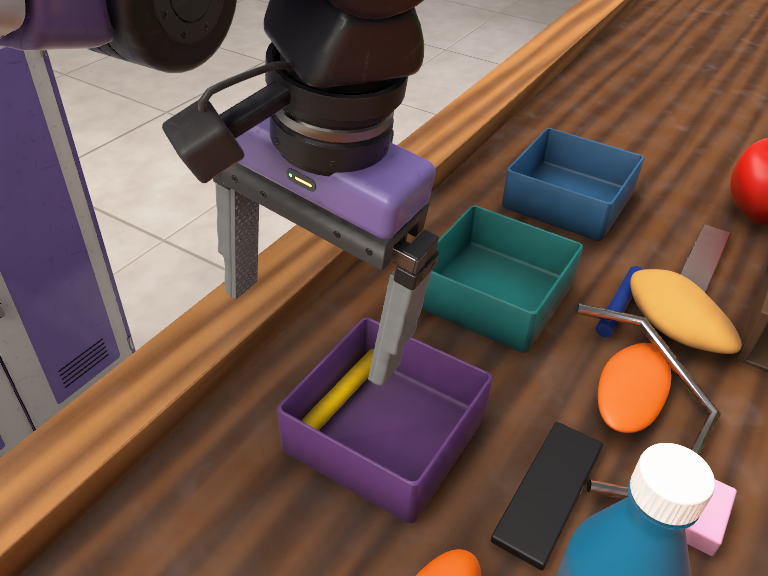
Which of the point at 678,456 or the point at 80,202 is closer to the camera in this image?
the point at 678,456

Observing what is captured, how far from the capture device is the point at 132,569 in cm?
46.4

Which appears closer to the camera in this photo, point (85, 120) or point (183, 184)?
point (183, 184)

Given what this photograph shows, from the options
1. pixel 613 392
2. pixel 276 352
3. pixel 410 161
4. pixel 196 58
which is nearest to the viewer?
pixel 410 161

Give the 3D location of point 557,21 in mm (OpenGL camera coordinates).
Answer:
(290, 445, -1166)

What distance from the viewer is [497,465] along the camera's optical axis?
1.753 ft

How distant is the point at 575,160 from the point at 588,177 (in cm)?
2.6

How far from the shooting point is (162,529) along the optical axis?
487 millimetres

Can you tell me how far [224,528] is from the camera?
489mm

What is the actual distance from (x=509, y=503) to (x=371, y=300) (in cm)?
24.5

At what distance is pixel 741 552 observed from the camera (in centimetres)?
48.5

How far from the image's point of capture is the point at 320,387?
55.4cm

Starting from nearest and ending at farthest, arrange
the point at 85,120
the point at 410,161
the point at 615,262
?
the point at 410,161 < the point at 615,262 < the point at 85,120

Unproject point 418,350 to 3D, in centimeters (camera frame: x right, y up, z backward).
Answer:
(2.8, -5.1, -56.7)

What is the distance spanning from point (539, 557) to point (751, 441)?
0.217 m

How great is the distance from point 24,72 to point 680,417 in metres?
0.968

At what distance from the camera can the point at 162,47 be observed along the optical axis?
1.557 ft

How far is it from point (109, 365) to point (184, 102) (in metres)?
1.708

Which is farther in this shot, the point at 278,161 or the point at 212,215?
the point at 212,215

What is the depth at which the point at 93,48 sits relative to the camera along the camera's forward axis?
1.631 ft

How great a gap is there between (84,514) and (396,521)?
221 millimetres

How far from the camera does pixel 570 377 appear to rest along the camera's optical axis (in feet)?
1.983

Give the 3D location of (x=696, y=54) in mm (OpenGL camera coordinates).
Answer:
(516, 385, -1153)
